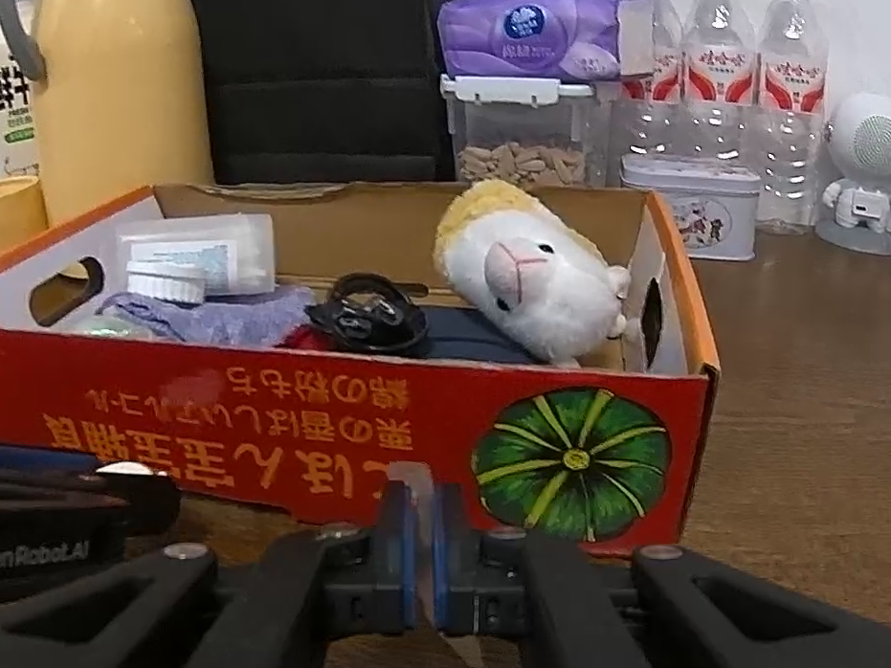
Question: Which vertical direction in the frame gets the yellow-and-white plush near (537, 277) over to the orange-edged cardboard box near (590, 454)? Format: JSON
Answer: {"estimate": "down"}

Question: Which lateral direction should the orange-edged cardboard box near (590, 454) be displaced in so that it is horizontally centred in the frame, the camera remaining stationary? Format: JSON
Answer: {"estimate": "left"}

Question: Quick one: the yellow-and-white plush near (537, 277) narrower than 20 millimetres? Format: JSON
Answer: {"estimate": false}

